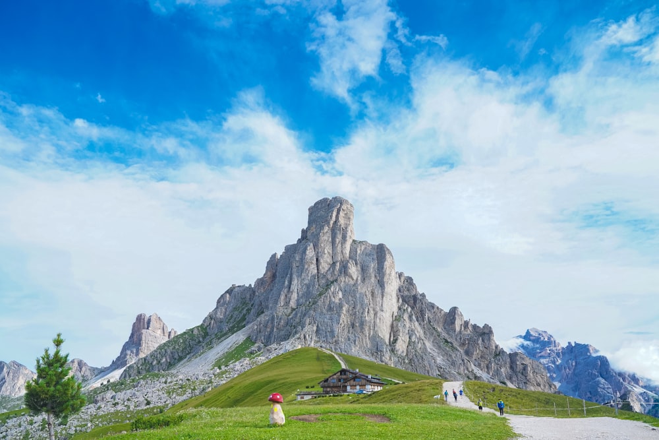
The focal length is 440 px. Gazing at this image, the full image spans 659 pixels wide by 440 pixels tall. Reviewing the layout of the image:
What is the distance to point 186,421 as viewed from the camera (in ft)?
131

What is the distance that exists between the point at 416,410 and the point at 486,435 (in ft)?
56.9

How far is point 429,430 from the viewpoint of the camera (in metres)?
33.0

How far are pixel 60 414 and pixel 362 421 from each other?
36163mm

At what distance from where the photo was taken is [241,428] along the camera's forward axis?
32.1 metres

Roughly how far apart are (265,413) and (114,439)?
722 inches

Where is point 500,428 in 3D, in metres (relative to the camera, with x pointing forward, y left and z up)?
(36.19, -14.06, -17.12)

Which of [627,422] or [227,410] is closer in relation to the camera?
[627,422]

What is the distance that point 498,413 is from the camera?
200 ft

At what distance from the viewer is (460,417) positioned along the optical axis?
1800 inches

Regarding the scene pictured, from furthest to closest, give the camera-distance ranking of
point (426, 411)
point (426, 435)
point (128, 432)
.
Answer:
point (426, 411) → point (128, 432) → point (426, 435)

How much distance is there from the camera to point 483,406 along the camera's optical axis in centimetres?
7331

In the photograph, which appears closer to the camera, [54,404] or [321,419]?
[321,419]

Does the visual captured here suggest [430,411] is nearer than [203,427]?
No

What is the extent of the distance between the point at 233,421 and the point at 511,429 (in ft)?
76.2

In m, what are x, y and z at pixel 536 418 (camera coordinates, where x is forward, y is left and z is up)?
(50.41, -23.66, -22.71)

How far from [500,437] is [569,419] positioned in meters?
24.1

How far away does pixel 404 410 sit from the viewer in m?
48.1

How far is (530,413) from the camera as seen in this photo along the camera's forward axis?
65438 millimetres

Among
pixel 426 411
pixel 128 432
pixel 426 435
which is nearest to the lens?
pixel 426 435

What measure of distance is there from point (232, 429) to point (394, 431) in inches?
459

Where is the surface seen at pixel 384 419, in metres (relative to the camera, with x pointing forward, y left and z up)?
(40.97, -5.12, -18.58)

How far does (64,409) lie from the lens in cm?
4991
